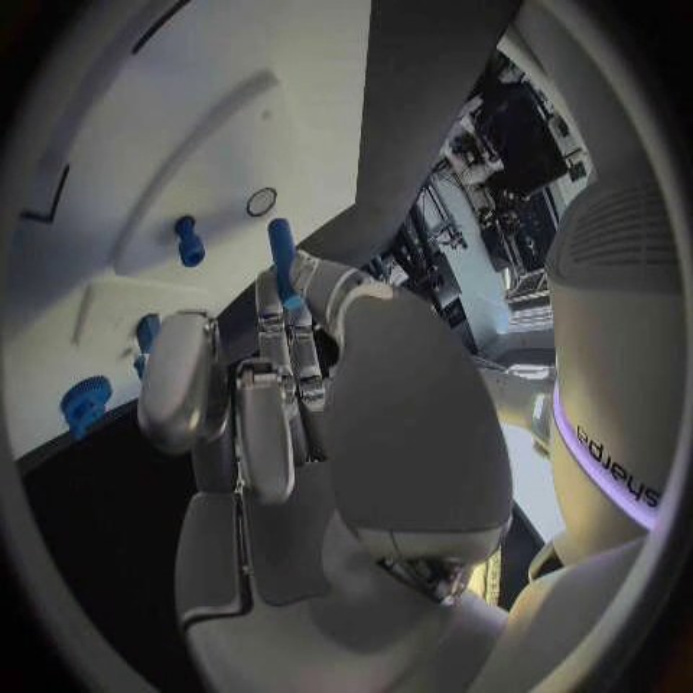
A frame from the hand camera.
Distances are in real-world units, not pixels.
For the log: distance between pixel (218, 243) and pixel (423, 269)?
About 55.5 cm.
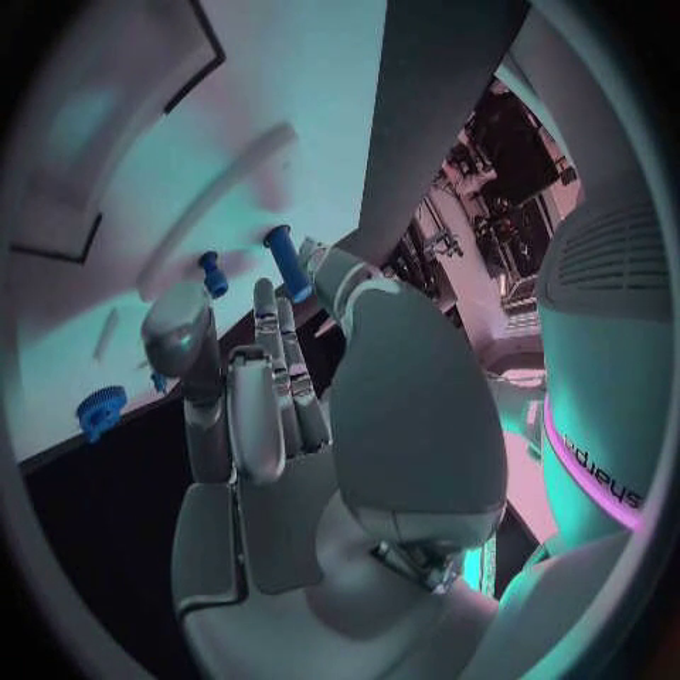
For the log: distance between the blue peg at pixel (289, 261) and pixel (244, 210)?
About 3.9 cm.
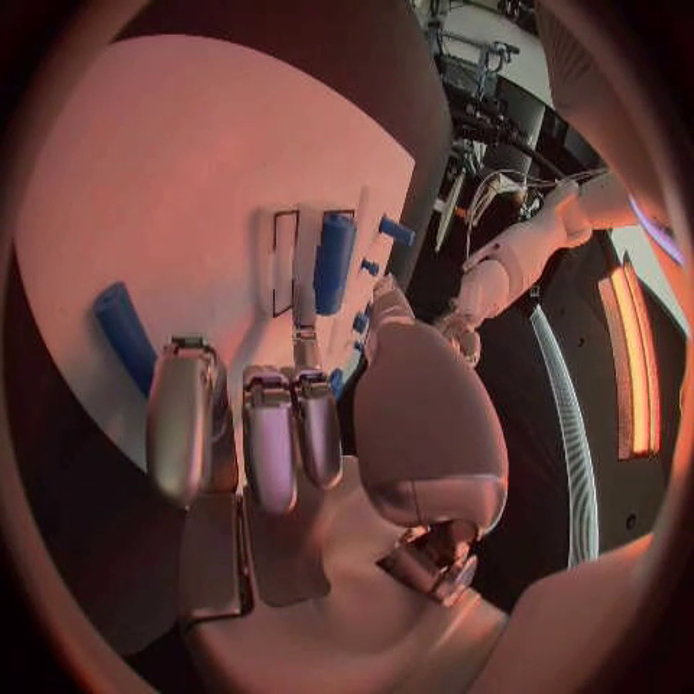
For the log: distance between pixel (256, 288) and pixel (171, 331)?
About 5.6 cm.
